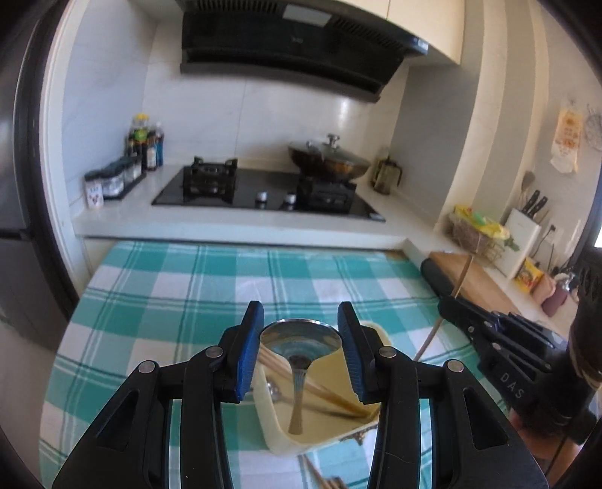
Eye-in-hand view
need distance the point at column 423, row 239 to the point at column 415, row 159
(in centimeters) approx 45.2 centimeters
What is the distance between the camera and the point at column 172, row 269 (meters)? Roughly 0.460 meters.
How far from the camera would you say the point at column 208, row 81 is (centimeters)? Roughly 76.7 centimeters from the viewpoint.
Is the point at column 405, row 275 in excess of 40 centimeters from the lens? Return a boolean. True
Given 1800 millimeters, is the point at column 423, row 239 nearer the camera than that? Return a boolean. True
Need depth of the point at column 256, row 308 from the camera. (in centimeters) I'd estimate 10.8 centimeters.
